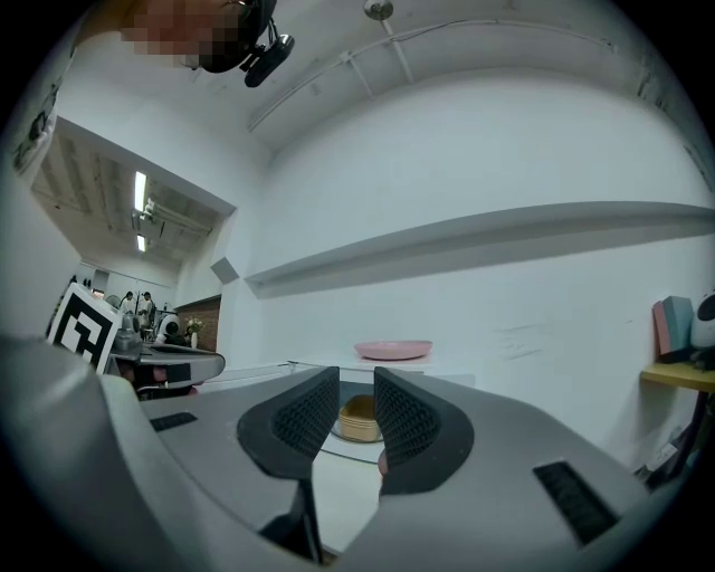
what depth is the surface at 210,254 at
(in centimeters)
216.4
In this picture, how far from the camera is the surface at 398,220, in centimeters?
67.0
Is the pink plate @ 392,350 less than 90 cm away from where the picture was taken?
Yes.
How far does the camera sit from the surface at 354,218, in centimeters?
78.7
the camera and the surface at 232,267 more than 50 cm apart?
Yes.
